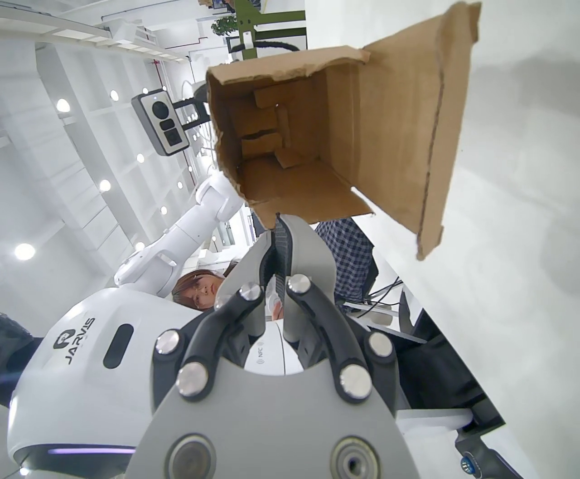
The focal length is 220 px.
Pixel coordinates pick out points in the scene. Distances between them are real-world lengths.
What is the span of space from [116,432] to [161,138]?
1.242ft

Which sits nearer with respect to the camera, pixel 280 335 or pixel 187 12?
pixel 280 335

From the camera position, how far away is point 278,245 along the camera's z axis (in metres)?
0.110

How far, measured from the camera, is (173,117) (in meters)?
0.243

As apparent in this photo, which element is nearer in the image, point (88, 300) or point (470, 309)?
point (470, 309)

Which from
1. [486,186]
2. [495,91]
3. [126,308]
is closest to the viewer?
[495,91]

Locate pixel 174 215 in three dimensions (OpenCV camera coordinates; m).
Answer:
(-3.127, -0.351, 5.937)

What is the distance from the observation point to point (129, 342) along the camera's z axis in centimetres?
31.8

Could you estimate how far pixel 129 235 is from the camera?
4681 mm

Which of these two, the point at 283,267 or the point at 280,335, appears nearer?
the point at 283,267

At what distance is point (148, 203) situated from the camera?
16.472 ft

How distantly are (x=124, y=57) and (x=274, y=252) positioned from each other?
708.6cm

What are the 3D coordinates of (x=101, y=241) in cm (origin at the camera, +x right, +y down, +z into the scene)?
(-356.0, 27.6, 396.5)

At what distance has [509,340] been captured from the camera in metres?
0.166

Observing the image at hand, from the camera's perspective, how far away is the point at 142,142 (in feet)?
16.566

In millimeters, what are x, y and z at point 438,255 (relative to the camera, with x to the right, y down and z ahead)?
(175, 32, 240)

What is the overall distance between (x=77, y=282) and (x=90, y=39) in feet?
14.713

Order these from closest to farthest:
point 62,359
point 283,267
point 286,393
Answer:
1. point 286,393
2. point 283,267
3. point 62,359

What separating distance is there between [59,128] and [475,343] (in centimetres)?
557.5

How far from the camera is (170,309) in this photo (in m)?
0.396

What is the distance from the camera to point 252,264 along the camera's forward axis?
98mm

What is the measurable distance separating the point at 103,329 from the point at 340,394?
1.327 ft

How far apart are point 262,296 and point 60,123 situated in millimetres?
5526
